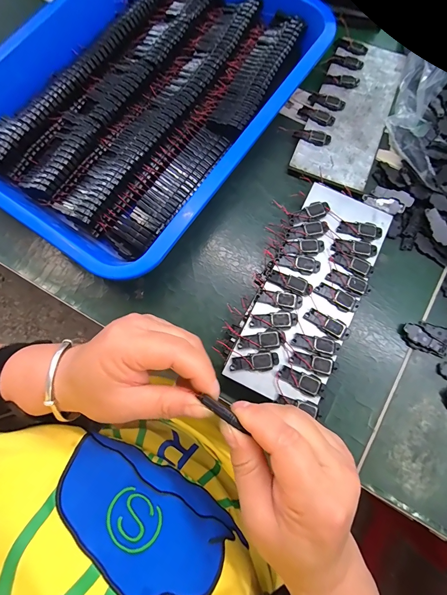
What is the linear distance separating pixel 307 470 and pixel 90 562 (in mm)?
140

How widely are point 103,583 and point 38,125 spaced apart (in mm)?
374

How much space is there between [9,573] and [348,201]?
1.146 ft

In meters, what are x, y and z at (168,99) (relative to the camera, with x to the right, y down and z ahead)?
(-0.054, -0.197, 0.297)

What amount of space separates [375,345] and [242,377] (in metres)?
0.131

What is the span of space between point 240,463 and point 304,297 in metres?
0.140

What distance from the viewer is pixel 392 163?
320 mm

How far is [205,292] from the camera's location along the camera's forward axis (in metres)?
0.286

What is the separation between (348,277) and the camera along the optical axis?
0.852 ft

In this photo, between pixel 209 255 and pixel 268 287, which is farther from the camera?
pixel 209 255

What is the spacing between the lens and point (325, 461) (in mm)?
166

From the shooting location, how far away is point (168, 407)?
7.23 inches

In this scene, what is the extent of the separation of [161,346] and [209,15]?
37.6cm

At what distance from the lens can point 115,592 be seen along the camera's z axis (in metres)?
0.172

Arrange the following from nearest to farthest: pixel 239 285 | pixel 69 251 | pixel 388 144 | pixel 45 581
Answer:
pixel 45 581 < pixel 69 251 < pixel 239 285 < pixel 388 144

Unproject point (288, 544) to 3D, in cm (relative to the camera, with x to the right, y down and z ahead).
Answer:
(3.4, 12.9, 15.6)

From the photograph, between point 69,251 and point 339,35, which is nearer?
point 69,251

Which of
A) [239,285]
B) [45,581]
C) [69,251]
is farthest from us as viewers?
[239,285]

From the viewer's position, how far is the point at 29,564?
0.160 meters

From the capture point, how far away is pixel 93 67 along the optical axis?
31.1cm

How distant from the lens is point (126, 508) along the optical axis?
0.201 m

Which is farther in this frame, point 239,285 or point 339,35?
point 339,35

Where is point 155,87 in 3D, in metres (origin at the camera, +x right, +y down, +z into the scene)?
(-0.071, -0.217, 0.309)
